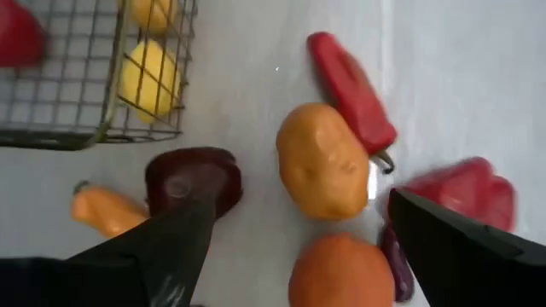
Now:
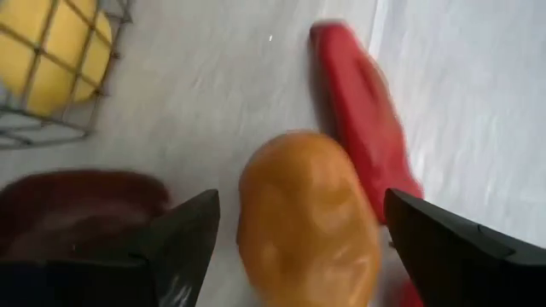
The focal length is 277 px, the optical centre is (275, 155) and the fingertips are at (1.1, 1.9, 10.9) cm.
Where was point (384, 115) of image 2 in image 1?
[361, 88]
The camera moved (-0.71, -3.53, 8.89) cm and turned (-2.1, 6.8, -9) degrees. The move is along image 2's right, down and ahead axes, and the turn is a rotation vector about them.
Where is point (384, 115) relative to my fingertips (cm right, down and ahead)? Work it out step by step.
Same point in image 1: (361, 88)
Lens distortion: small
With the camera's turn undone = (361, 88) rotated by (2.1, -6.8, 9) degrees = (337, 91)
Parallax in x = 337 - 384 = -47 px
Pixels from centre = 337 - 275 = 62 px
Depth = (focal length * move right - pixels from centre * move ahead) / parallax = (277 * (-0.71) - 62 * 8.89) / (-47) = (-196.67 - 551.18) / (-47) = -747.85 / (-47) = 15.9 cm
Right of the camera = (x - centre x) * depth / focal length = (384 - 275) * 15.9 / 277 = 6.3 cm
Down from the camera = (y - centre y) * depth / focal length = (115 - 155) * 15.9 / 277 = -2.3 cm
Offset = (right, down, depth) - fingertips = (6.3, -2.3, 15.9) - (1.1, 1.9, 10.9) = (5.2, -4.2, 5.0) cm
Would closing now pinch that exact spot? no
